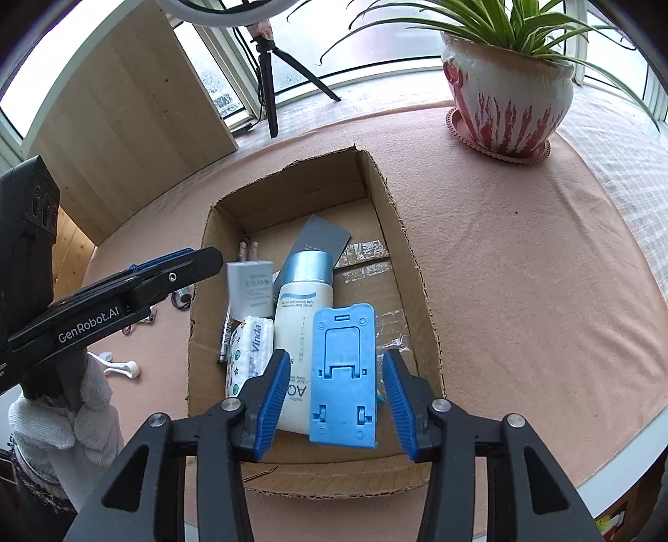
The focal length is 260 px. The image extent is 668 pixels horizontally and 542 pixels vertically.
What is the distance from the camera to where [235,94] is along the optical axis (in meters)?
0.41

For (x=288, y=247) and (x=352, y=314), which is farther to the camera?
(x=288, y=247)

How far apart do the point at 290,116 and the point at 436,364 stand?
1.599 ft

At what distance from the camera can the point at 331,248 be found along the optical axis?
0.23m

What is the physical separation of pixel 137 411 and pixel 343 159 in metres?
0.39

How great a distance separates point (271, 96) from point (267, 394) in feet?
1.45

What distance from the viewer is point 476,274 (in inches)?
7.72

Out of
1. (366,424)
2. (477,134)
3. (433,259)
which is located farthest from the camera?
(477,134)

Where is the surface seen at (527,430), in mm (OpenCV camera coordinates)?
(61, 45, 56)

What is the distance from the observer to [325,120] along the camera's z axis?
364 millimetres

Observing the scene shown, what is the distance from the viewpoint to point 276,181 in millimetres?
230

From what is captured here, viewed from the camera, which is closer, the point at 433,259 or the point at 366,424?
the point at 366,424

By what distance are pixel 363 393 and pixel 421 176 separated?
0.24 m

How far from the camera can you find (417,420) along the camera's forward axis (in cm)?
7.0

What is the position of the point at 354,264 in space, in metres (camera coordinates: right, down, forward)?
(0.017, -0.022, 0.228)

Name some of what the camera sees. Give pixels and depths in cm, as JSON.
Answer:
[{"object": "blue plastic phone stand", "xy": [342, 375], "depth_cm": 10.7}, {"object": "box", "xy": [292, 167], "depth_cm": 21.9}, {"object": "bottle", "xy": [303, 300], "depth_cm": 18.9}]

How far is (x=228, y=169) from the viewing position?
372mm

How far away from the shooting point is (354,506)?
148mm
